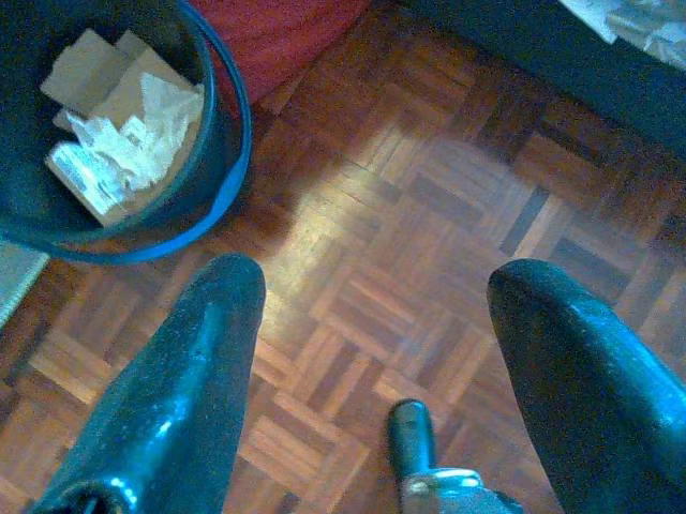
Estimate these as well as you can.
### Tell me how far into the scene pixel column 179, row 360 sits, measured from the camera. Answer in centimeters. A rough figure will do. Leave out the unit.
6

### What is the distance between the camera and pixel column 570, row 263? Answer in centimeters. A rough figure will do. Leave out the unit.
67

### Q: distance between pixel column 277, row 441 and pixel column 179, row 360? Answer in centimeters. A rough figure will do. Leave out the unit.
69

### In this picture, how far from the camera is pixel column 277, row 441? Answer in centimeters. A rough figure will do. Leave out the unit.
69

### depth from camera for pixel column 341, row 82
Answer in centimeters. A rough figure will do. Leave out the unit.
72

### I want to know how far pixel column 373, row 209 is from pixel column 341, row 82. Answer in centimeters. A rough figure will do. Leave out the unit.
22

